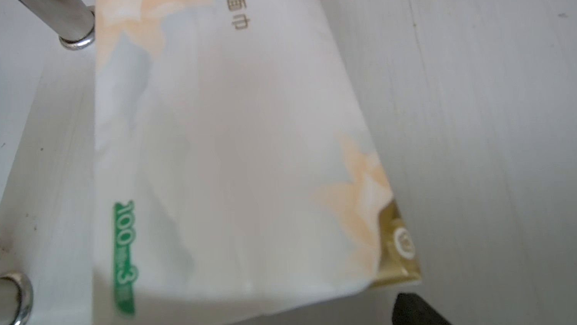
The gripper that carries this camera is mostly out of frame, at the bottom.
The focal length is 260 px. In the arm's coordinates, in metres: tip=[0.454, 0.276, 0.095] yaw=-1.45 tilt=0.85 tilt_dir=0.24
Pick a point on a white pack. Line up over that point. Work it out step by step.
White pack: at (230, 140)
Spot straight below the gripper: (270, 308)
Offset right in the picture ≈ -0.007 m
Offset up in the picture ≈ 0.048 m
Picture right, in the arm's axes = (cos(yaw), sin(yaw)) = (cos(-1.45), sin(-1.45)) = (0.121, -0.993)
Picture up, in the arm's axes = (-sin(yaw), cos(yaw)) = (0.993, 0.121)
Move = offset right × picture right + offset up × picture up = -0.007 × (0.121, -0.993) + 0.048 × (0.993, 0.121) = (0.047, 0.013) m
Goal = tip + move = (0.454, 0.276) + (0.047, 0.013) = (0.501, 0.289) m
Length of the move = √(0.047² + 0.013²) = 0.049 m
Lined up before the move (within 0.02 m)? 0.049 ≥ 0.02, so no
